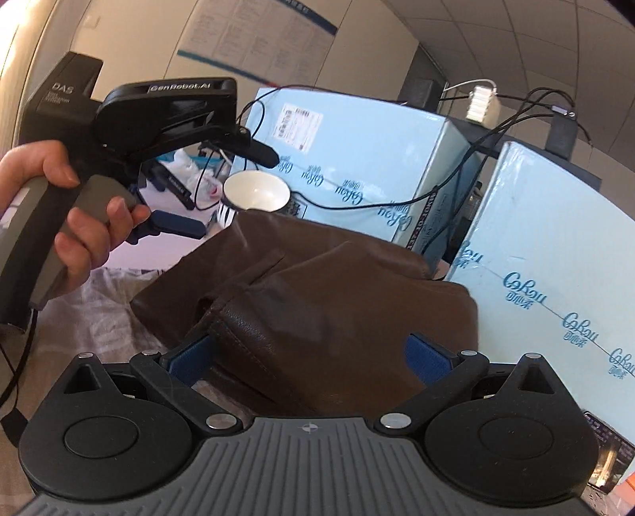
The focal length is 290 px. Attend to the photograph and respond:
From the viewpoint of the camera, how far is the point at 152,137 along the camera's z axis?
164 millimetres

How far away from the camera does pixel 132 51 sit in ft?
3.500

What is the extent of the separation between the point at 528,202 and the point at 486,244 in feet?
0.202

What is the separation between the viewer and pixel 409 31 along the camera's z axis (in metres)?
2.214

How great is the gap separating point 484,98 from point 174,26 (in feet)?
5.546

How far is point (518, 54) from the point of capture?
163.7 cm

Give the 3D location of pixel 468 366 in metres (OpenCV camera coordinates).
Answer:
(0.048, 0.031, 0.076)

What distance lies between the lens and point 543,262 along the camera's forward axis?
8.46 inches

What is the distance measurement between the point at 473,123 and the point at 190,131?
33.5cm

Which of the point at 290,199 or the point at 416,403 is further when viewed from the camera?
the point at 290,199

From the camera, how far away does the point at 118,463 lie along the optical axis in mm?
38

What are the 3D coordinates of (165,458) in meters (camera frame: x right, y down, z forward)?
(-0.027, 0.037, 0.043)

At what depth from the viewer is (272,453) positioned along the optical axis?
4.8 centimetres

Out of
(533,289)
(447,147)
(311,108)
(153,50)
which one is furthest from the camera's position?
(153,50)

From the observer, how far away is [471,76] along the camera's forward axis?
2587 millimetres

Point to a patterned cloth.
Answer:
[91,309]

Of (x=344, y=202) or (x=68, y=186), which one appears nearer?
(x=68, y=186)

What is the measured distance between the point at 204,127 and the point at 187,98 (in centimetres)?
2.5
